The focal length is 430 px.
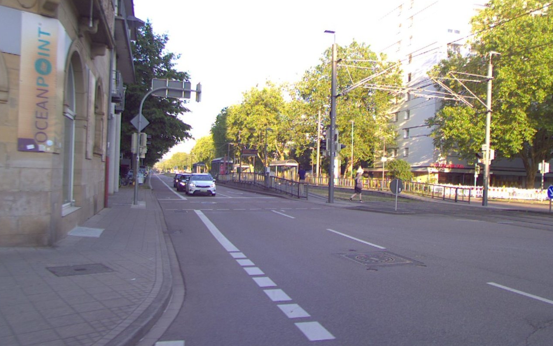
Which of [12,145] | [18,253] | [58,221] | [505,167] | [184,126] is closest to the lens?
[18,253]

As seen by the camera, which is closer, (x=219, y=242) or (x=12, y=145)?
(x=12, y=145)

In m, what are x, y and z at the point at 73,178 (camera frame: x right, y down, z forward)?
(-4.94, 0.12, 10.39)

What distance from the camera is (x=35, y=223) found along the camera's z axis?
7180mm

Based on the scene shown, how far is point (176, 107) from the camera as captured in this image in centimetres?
3706

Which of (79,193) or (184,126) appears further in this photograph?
(184,126)

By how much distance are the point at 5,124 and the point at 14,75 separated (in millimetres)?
779

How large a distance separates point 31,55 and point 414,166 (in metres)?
58.8

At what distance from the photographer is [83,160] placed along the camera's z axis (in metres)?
10.5

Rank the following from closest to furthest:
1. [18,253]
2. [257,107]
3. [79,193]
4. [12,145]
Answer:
[18,253], [12,145], [79,193], [257,107]

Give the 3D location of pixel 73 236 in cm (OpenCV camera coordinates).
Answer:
(-405, 121, 850)

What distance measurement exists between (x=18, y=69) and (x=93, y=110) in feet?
16.8

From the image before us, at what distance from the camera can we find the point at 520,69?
40.0 meters

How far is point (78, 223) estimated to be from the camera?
10.00 m

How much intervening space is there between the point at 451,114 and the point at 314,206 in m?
39.2

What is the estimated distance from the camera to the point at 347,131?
63.2 m

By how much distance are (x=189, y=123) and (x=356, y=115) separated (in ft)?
101

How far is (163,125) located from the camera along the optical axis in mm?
36067

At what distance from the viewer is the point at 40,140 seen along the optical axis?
720 cm

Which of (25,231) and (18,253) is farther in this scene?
(25,231)

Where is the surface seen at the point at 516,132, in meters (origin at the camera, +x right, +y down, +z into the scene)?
(22.86, -3.72, 41.64)

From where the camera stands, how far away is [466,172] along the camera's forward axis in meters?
61.1

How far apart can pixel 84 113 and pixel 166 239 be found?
3.61 m
